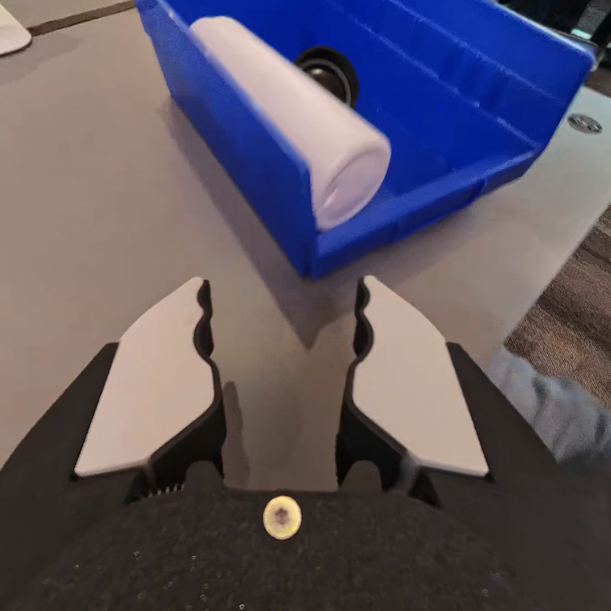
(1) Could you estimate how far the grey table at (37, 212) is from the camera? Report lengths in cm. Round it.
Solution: 23 centimeters from the camera.
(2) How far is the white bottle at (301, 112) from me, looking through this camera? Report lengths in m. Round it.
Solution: It's about 0.19 meters away.
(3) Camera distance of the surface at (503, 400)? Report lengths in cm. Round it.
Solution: 8 centimeters.
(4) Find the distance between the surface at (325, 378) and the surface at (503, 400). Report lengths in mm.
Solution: Looks like 124 millimeters.
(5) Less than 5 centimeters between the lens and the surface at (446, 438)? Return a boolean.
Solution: False
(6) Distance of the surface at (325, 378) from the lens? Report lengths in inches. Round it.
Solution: It's roughly 8 inches from the lens.
